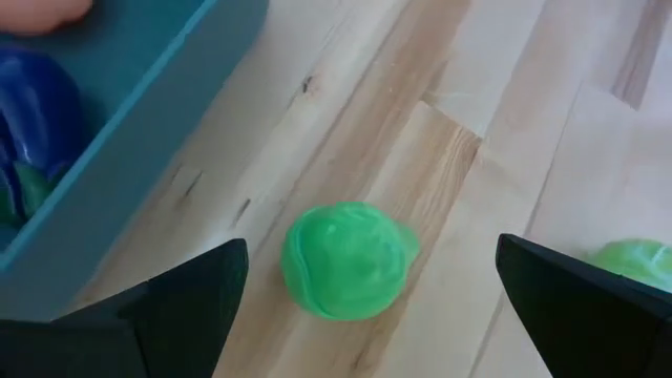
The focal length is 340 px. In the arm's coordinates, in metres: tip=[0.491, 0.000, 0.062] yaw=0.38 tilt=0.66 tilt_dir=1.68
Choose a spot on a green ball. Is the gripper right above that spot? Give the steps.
Green ball: at (351, 250)
Spot straight below the gripper: (351, 259)
Error right in the picture ≈ 0.000 m
Error up in the picture ≈ 0.003 m
Picture right, in the arm's axes = (cos(yaw), sin(yaw)) = (cos(0.38), sin(0.38)) = (0.929, 0.371)
Picture up, in the arm's axes = (-sin(yaw), cos(yaw)) = (-0.371, 0.929)
Move = error right × picture right + error up × picture up = 0.000 × (0.929, 0.371) + 0.003 × (-0.371, 0.929) = (-0.001, 0.003) m
Target = tip + move = (0.491, 0.000) + (-0.001, 0.003) = (0.490, 0.003) m
Distance to move = √((-0.001)² + 0.003²) = 0.003 m
Lined up (within 0.02 m)? 0.003 < 0.02, so yes
